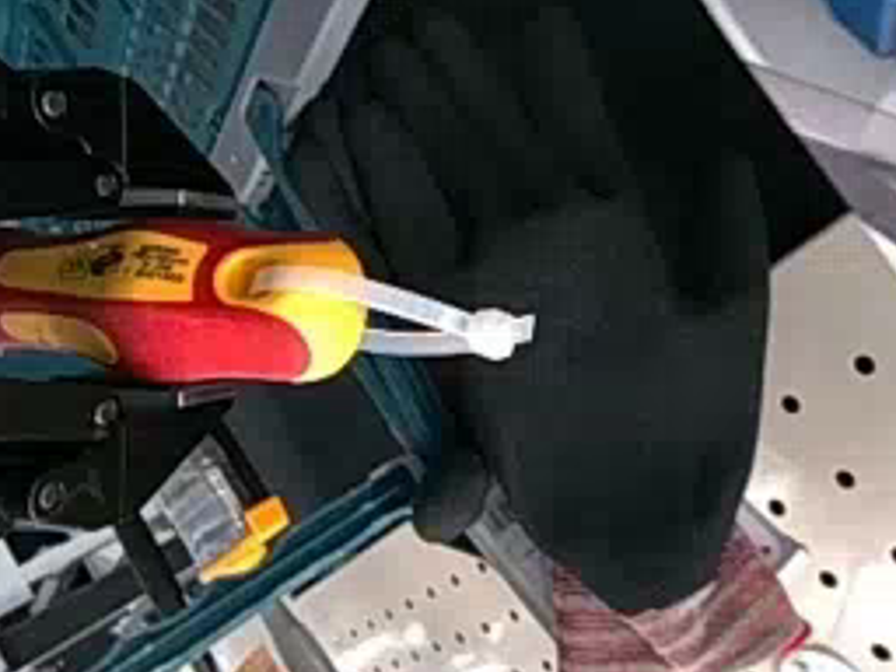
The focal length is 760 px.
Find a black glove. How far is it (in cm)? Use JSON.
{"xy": [460, 162], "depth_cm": 23.2}
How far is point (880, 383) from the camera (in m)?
0.230
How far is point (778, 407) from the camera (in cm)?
25.4
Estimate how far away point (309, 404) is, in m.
0.512
